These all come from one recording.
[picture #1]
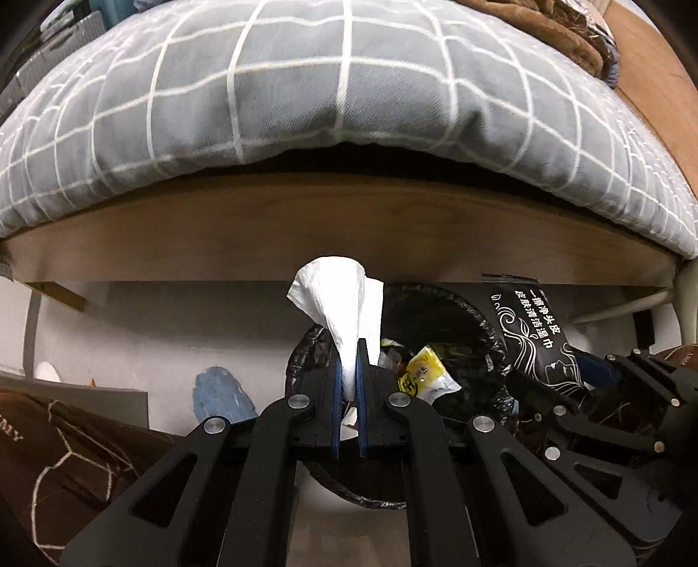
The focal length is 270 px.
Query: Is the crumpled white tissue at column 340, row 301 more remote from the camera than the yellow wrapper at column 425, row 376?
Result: No.
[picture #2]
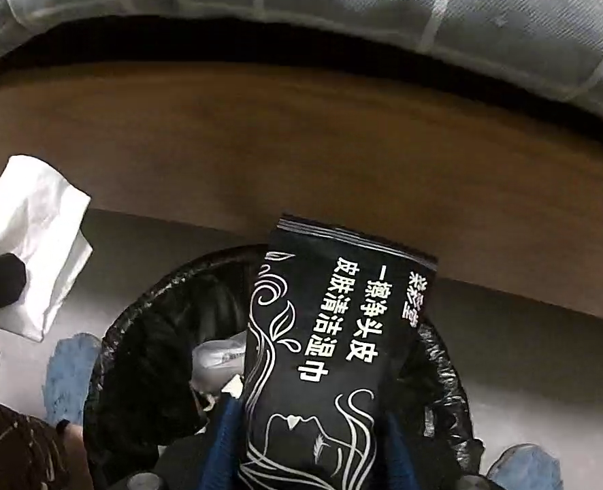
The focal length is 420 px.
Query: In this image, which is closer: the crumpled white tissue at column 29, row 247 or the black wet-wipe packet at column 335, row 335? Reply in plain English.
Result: The black wet-wipe packet, I think.
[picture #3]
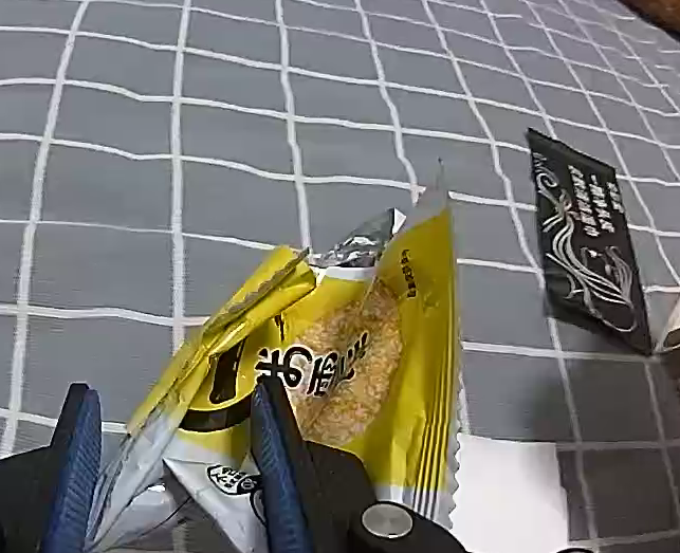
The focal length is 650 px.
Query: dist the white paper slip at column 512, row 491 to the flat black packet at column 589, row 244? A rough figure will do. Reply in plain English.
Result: About 13 cm, straight-line.
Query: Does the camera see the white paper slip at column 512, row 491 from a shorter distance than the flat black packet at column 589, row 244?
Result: Yes.
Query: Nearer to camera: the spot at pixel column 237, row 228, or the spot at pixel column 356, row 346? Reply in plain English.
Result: The spot at pixel column 356, row 346 is in front.
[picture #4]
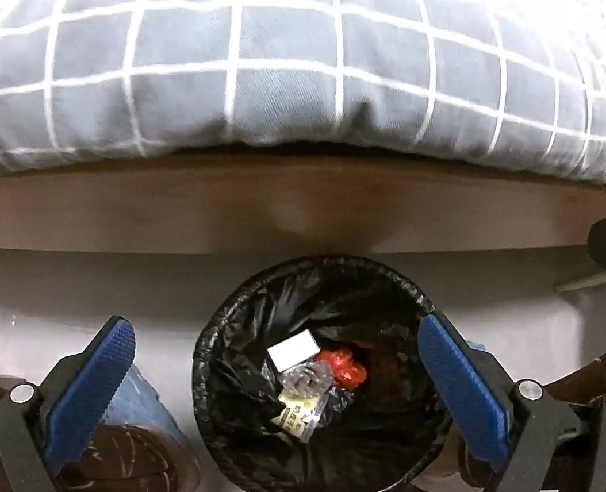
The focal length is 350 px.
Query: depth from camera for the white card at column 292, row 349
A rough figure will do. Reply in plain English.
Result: The camera is 52 cm from the white card at column 292, row 349.
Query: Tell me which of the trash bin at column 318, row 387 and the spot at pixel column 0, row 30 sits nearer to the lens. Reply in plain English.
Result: Looks like the spot at pixel column 0, row 30.
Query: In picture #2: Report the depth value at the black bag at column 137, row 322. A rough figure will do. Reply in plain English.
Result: The camera is 30 cm from the black bag at column 137, row 322.
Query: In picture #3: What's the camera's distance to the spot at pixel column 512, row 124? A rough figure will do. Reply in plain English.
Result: It's 33 cm away.
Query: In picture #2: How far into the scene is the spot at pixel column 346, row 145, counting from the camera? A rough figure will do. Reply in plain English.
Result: Estimated at 19 cm.
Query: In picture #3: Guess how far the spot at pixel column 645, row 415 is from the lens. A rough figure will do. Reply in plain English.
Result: I'd say 25 cm.
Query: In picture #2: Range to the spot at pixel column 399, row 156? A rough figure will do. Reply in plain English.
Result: It's roughly 19 cm from the lens.
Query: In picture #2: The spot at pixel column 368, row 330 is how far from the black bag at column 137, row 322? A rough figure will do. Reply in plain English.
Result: Best guess: 23 cm.
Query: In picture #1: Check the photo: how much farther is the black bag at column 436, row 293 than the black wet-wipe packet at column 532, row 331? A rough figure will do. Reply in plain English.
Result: by 18 cm
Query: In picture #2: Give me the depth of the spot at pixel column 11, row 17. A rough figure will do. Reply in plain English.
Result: 11 cm from the camera.
